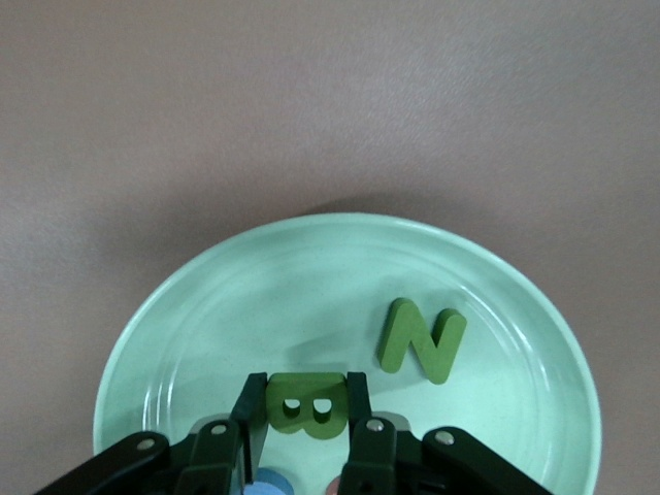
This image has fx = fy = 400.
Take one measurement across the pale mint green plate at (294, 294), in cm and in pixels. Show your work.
True size ≈ 16.9 cm
Opposite edges: (128, 323), (587, 366)
Size in the image = √((587 - 128)² + (366 - 323)²) = 461 px
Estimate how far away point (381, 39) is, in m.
0.147
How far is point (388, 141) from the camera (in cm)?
15.5
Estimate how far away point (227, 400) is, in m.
0.175
